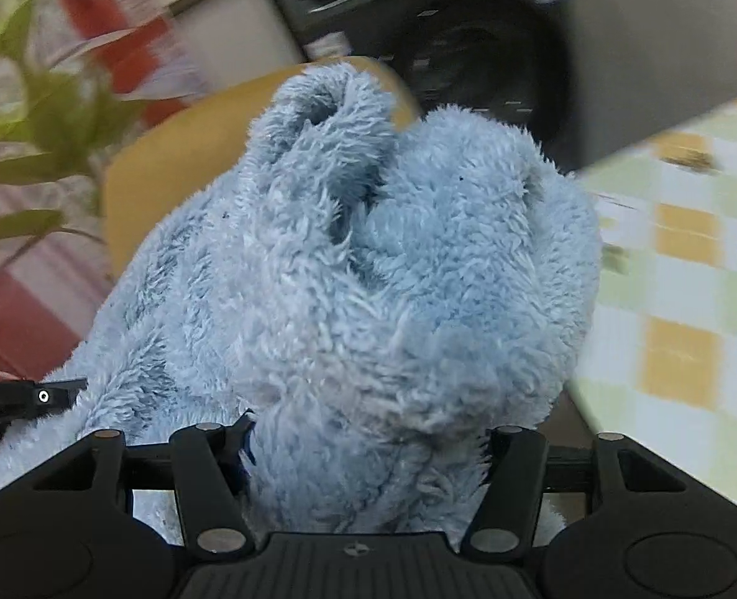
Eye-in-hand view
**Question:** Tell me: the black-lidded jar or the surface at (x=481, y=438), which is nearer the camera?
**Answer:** no black-lidded jar in view

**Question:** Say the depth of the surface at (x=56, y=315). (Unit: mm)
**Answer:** approx. 563 mm

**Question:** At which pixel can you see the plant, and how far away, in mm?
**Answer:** (x=38, y=120), 431 mm

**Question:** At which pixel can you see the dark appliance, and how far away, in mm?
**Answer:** (x=473, y=45), 812 mm

